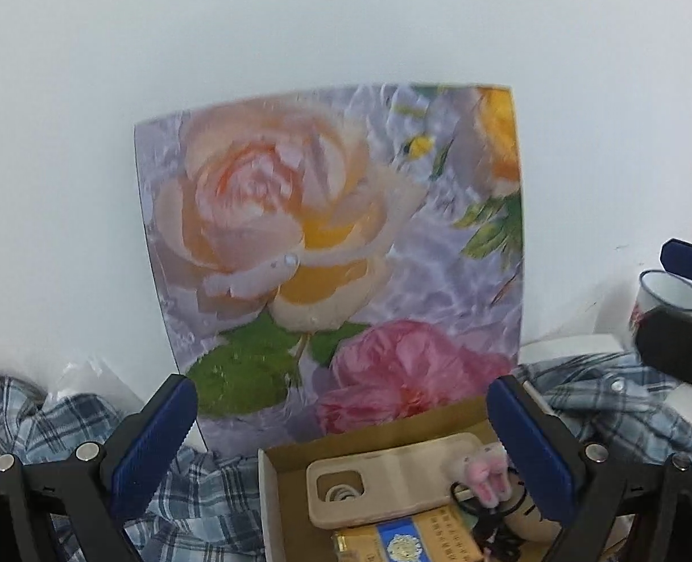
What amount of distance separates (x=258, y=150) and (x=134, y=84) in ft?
0.41

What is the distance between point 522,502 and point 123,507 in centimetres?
24.8

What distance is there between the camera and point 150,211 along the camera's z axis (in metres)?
0.23

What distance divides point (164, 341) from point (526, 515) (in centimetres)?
34.5

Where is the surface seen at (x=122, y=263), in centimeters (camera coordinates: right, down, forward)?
(-19.7, -1.4, 26.3)

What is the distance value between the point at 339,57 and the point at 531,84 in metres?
0.19

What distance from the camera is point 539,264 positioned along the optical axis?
0.35 metres

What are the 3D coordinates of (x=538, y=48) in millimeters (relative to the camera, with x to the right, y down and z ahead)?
(189, -227, 246)

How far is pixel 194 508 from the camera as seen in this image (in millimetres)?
211

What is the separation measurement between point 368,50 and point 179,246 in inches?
8.26

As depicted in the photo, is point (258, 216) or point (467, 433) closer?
point (258, 216)

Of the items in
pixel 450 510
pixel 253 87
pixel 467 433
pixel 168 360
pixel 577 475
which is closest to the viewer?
pixel 577 475

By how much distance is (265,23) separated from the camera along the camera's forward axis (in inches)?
8.14

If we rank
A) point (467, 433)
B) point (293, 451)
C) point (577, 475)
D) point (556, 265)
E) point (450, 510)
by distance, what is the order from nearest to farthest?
point (577, 475) → point (450, 510) → point (293, 451) → point (467, 433) → point (556, 265)

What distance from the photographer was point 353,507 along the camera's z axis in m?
0.21

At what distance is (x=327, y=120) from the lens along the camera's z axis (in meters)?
0.23

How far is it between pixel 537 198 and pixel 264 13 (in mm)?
308

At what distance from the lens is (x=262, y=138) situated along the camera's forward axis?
224 millimetres

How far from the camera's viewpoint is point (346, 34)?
0.22 metres

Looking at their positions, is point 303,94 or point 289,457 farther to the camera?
point 289,457

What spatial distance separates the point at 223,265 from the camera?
0.24 m

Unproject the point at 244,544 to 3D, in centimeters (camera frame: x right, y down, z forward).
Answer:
(-7.6, 20.0, 20.1)

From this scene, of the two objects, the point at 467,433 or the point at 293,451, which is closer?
the point at 293,451
